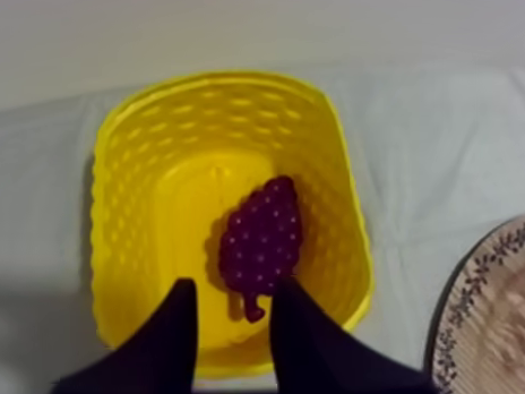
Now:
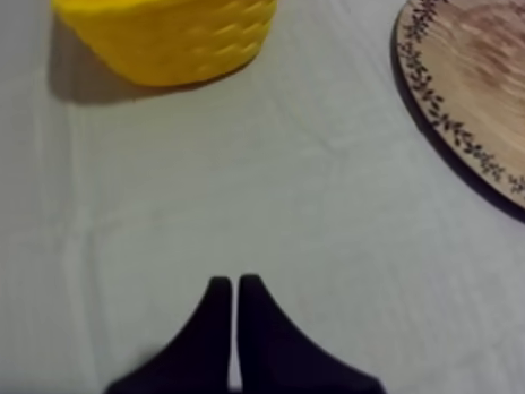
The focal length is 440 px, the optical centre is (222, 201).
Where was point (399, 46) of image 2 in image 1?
[439, 335]
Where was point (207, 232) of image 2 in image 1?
out of view
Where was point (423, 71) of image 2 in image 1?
[451, 367]
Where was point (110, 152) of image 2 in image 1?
out of view
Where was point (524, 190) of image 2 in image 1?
out of view
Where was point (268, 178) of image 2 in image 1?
out of view
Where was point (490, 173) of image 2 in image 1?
out of view
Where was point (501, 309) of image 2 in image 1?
out of view
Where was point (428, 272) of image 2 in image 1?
out of view
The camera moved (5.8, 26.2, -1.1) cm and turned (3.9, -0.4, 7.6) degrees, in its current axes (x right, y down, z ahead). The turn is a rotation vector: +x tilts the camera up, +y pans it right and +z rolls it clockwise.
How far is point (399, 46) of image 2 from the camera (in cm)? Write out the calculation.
In image 1: (439, 335)
Lens distortion: too large to triangulate
Depth: about 35.8 cm
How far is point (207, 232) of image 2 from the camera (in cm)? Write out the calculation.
In image 1: out of view, so can't triangulate
Depth: about 31.4 cm
